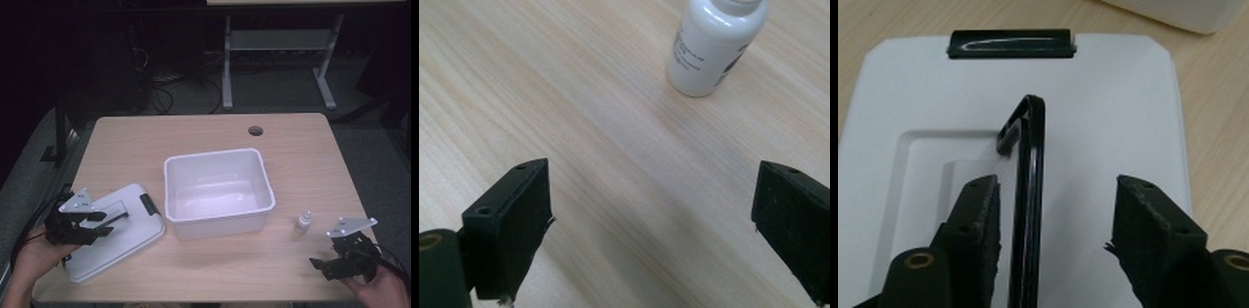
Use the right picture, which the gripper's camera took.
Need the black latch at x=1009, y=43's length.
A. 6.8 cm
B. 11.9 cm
A
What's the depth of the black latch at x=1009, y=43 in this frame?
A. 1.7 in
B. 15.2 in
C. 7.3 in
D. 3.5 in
C
